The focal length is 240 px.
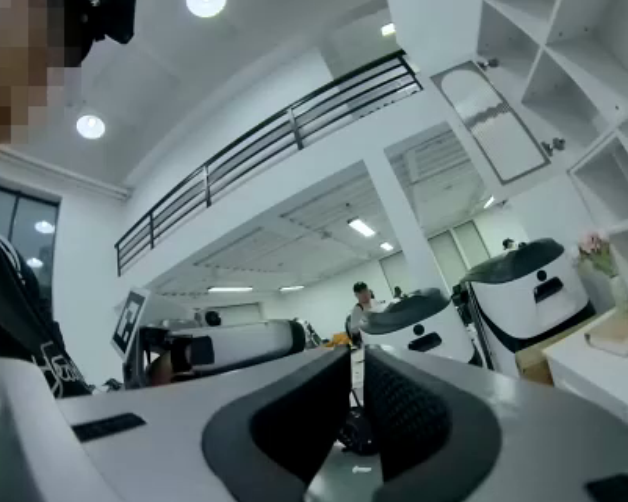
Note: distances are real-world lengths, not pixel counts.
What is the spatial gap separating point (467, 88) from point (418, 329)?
1137mm

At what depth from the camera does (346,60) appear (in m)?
3.64

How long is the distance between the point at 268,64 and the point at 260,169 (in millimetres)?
2297

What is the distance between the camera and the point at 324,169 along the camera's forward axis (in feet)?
7.78

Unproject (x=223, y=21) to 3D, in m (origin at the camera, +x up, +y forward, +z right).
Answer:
(3.621, 2.762, -1.642)

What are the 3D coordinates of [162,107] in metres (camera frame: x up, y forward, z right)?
(2.717, 3.874, -3.104)

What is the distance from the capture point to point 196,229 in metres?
3.40

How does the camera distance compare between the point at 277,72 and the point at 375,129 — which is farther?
the point at 277,72

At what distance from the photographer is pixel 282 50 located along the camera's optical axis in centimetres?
334.1

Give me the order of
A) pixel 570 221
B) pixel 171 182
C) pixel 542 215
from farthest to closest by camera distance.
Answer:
pixel 171 182 → pixel 542 215 → pixel 570 221

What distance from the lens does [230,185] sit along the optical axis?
3.35 metres

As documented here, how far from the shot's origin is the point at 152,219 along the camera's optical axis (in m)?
4.26

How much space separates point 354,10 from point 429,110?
276.0cm

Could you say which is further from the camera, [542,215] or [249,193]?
[249,193]

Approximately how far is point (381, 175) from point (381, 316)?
1.38 metres

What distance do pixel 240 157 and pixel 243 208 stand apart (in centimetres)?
95.0

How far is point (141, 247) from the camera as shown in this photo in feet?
14.37

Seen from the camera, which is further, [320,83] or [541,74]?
[320,83]

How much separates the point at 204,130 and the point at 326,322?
5190 millimetres

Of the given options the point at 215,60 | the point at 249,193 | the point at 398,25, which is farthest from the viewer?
the point at 215,60

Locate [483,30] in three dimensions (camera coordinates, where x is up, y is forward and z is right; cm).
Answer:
(87.7, 55.0, 64.2)

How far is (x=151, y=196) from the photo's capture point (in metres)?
4.76

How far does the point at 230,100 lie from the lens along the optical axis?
4018 mm
